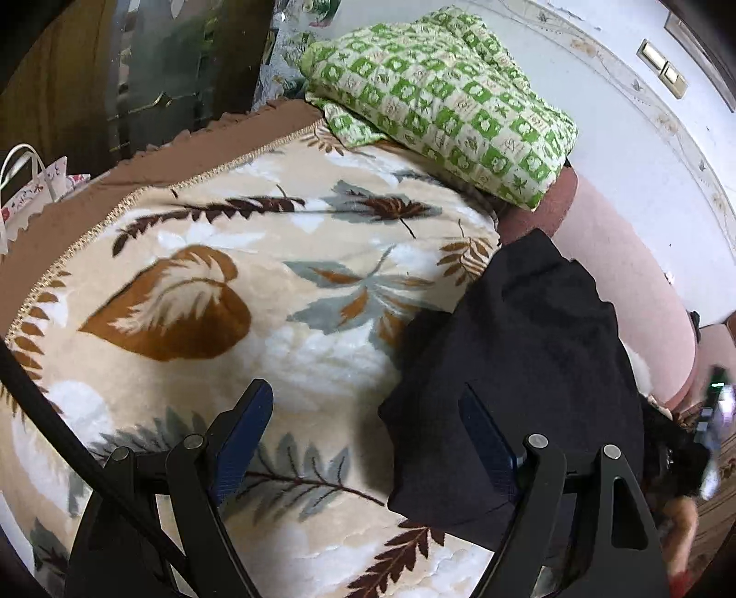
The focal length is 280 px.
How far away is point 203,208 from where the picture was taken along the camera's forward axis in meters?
0.264

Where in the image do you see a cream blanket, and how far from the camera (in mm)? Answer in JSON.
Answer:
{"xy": [239, 285], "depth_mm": 220}

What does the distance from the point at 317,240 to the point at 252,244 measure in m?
0.070

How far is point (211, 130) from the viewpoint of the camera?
35.1 cm

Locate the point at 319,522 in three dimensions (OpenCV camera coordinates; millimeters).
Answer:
(-31, 142, 145)

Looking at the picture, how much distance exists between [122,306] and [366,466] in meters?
0.232

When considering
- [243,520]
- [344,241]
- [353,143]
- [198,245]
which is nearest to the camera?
[243,520]

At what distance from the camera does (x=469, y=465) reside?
0.133m

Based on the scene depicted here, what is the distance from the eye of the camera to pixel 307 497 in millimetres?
152

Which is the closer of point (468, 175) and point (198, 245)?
point (198, 245)

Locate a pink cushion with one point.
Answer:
[621, 272]

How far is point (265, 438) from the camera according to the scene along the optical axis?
0.161 m

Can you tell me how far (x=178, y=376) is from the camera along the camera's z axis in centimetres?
15.7

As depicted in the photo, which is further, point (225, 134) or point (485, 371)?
point (225, 134)

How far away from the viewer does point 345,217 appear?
335 mm

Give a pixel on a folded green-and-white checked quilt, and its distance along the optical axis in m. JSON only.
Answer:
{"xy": [442, 101], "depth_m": 0.345}

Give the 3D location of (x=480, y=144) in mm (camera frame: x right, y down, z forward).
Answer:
(172, -245, 351)

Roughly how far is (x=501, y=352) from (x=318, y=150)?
411 millimetres

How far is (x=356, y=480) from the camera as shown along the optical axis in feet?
0.567

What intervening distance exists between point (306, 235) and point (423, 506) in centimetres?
27.0
